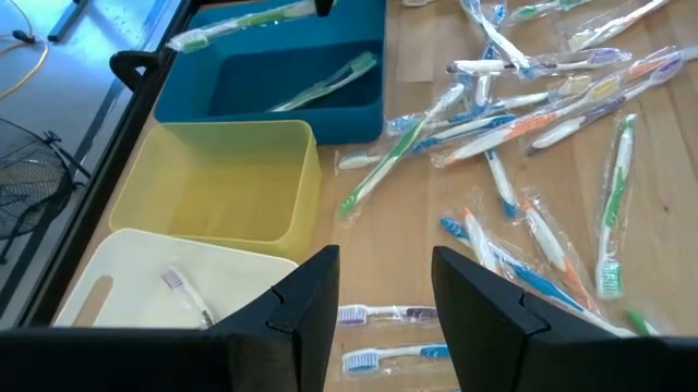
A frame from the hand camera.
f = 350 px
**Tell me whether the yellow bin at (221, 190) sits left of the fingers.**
yes

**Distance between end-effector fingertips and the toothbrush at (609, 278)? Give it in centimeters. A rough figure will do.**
26 cm from the fingertips.

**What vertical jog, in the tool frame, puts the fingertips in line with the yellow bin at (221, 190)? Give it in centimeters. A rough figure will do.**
It's 7 cm down.

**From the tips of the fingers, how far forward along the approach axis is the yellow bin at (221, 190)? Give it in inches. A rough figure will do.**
11 in forward.

